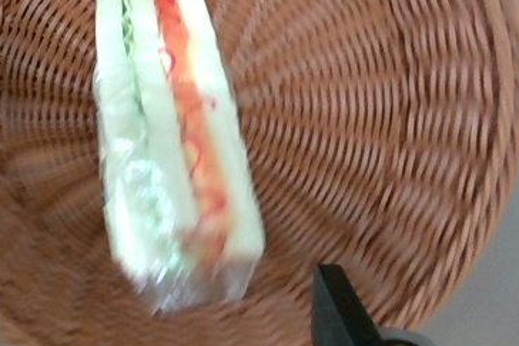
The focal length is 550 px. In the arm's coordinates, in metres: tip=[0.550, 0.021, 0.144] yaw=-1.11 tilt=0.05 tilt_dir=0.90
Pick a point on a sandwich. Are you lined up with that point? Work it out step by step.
Sandwich: at (170, 138)
Spot straight below the gripper: (167, 207)
Offset right in the image ≈ 0.002 m
Offset up in the image ≈ 0.026 m
Image right, in the arm's axes = (cos(yaw), sin(yaw)) = (cos(-1.11), sin(-1.11)) = (0.445, -0.896)
Image up, in the arm's axes = (-sin(yaw), cos(yaw)) = (0.896, 0.445)
Move = offset right × image right + offset up × image up = 0.002 × (0.445, -0.896) + 0.026 × (0.896, 0.445) = (0.024, 0.010) m
Target = tip + move = (0.550, 0.021) + (0.024, 0.010) = (0.574, 0.031) m
Distance to move = √(0.024² + 0.010²) = 0.026 m
Lined up (within 0.02 m)? 0.026 ≥ 0.02, so no
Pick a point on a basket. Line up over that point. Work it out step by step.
Basket: at (377, 59)
Spot straight below the gripper: (167, 207)
Offset right in the image ≈ 0.105 m
Offset up in the image ≈ 0.055 m
Image right, in the arm's axes = (cos(yaw), sin(yaw)) = (cos(-1.11), sin(-1.11)) = (0.445, -0.896)
Image up, in the arm's axes = (-sin(yaw), cos(yaw)) = (0.896, 0.445)
Move = offset right × image right + offset up × image up = 0.105 × (0.445, -0.896) + 0.055 × (0.896, 0.445) = (0.096, -0.070) m
Target = tip + move = (0.550, 0.021) + (0.096, -0.070) = (0.646, -0.049) m
Distance to move = √(0.096² + (-0.070)²) = 0.119 m
Lined up before moving (within 0.02 m)? 0.119 ≥ 0.02, so no
